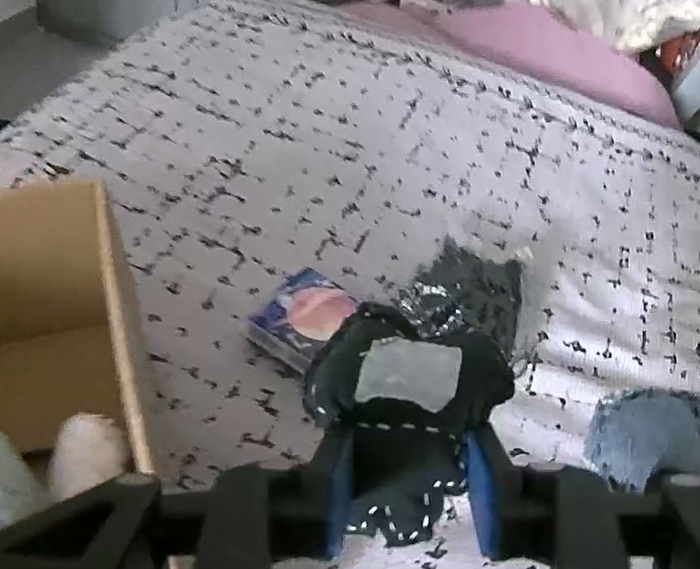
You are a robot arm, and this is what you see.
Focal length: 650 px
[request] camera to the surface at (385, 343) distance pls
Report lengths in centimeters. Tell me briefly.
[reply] Estimated at 16.1 cm.
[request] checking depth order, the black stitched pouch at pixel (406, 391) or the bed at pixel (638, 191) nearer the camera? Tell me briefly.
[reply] That would be the black stitched pouch.
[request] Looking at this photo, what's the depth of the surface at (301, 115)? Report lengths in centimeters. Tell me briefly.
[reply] Maybe 47.1 cm.
